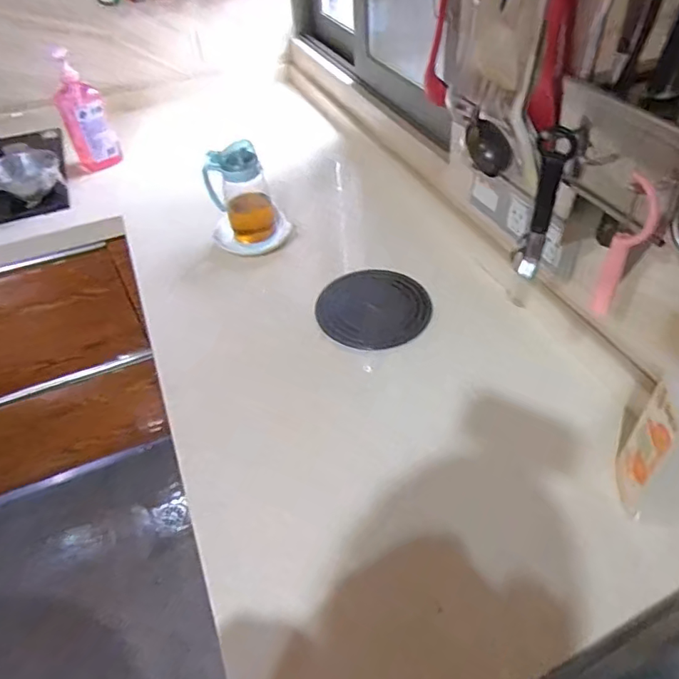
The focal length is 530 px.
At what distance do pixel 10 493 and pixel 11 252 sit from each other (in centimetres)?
76.9

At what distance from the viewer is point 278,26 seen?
1468 mm

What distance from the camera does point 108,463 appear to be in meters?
1.606

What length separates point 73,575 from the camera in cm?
142.4

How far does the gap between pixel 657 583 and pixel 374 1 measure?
1161mm

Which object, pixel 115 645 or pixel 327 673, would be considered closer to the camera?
pixel 327 673

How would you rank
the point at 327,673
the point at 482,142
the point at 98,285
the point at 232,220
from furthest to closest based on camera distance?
the point at 98,285
the point at 232,220
the point at 482,142
the point at 327,673

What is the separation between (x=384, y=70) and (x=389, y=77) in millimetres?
19

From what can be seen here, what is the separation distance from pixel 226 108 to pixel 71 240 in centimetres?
77.4

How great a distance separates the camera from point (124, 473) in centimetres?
159.4

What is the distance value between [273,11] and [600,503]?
4.773 ft

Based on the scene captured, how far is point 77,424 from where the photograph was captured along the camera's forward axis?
152.9 centimetres

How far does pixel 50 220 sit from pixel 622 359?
1.124 meters

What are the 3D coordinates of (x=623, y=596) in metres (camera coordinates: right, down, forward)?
(0.297, 0.266, 0.550)

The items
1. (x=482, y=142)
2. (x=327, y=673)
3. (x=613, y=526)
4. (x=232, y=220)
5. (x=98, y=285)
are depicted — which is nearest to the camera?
(x=327, y=673)

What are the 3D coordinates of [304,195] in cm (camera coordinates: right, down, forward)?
(-7.8, -33.8, 122.1)

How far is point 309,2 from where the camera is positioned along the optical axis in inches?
56.16

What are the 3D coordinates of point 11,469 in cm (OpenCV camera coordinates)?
(-87.6, 34.4, 150.8)

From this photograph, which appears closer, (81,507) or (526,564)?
(526,564)

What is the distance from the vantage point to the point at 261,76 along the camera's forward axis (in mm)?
1603

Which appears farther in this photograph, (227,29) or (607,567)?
(227,29)

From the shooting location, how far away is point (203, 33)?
1.442 meters

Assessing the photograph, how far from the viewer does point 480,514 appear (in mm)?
612
